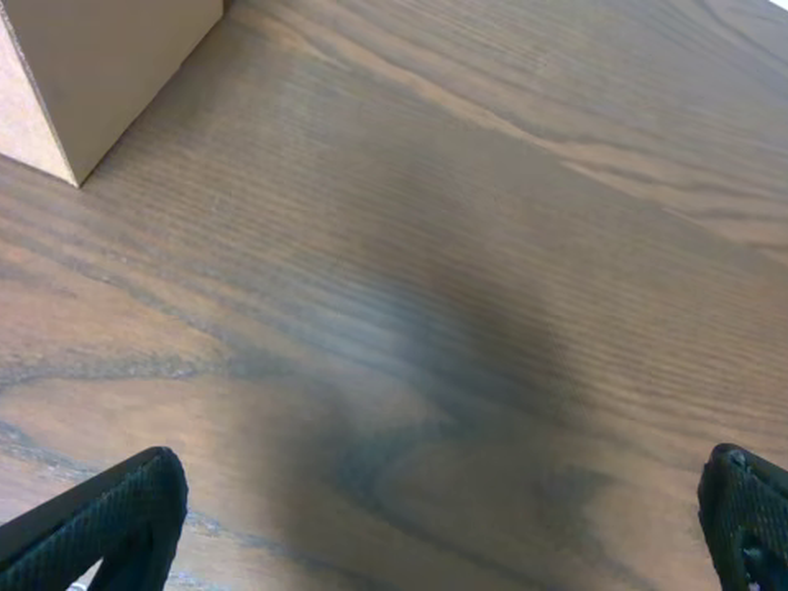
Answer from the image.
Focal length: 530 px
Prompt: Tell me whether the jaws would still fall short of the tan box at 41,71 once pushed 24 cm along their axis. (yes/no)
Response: No.

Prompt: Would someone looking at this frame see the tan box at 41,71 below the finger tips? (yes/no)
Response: No.

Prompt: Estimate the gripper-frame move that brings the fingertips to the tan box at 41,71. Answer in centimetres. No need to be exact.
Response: The fingertips will meet the tan box at 41,71 after a gripper-frame move of 13 cm left, 7 cm up and 12 cm forward.

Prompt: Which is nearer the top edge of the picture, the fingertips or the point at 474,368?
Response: The point at 474,368 is nearer the top of the picture than the fingertips.

